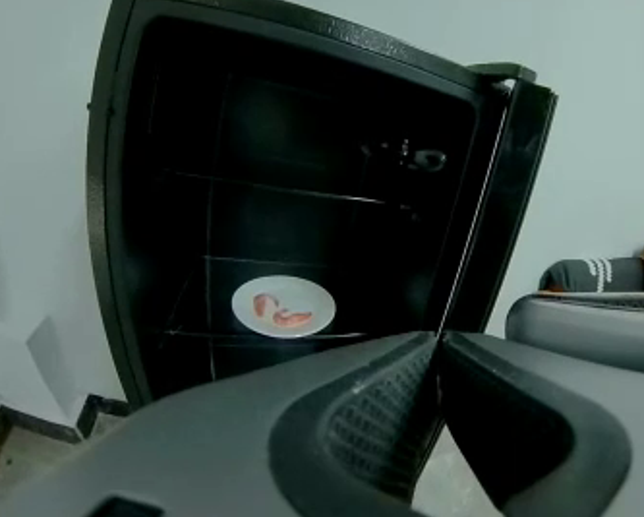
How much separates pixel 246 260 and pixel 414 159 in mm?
426

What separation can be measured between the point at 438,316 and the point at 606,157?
3.098 feet

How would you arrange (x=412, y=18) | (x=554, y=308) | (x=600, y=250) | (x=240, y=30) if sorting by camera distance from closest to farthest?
(x=554, y=308) < (x=240, y=30) < (x=412, y=18) < (x=600, y=250)

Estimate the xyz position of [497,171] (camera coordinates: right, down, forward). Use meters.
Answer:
(0.166, -0.082, 0.237)

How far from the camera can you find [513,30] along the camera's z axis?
450 mm

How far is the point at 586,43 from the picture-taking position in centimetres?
44.5

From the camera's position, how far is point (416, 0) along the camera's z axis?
43.4 centimetres

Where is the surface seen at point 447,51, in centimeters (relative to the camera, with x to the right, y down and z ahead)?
(24.1, -44.7, 48.7)

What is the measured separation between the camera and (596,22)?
407 millimetres

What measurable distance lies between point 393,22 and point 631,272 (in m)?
1.40

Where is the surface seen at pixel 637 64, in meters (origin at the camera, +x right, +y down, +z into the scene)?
(1.042, -0.653, 0.457)

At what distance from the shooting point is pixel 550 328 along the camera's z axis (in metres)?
0.07

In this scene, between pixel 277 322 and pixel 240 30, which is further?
pixel 277 322

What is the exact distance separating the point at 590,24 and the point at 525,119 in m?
0.79

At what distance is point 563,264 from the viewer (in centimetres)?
78.7

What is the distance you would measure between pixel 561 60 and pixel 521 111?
0.64 metres

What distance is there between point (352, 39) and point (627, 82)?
1.09 meters

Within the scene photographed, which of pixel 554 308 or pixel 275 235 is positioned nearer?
pixel 554 308

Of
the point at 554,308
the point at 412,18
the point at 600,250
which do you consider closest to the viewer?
the point at 554,308

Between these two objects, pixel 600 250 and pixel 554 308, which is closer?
pixel 554 308

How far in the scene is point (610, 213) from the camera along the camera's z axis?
0.74 meters

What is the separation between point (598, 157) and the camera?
2.056 feet

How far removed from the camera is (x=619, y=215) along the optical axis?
2.491 feet
